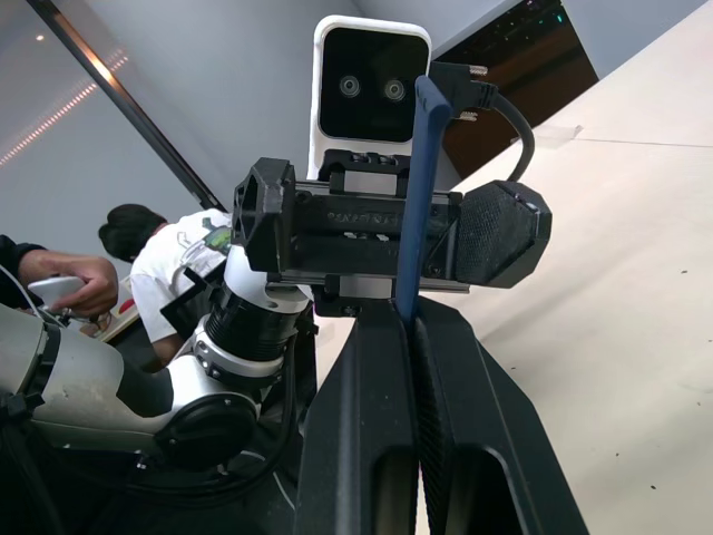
In camera coordinates, the blue strap seen at x=418, y=190 has a depth of 7.7 cm.
In camera coordinates, the spot at pixel x=319, y=246 has a depth of 15.0 cm.
In camera coordinates, the spot at pixel x=416, y=142 has a depth of 7.7 cm.
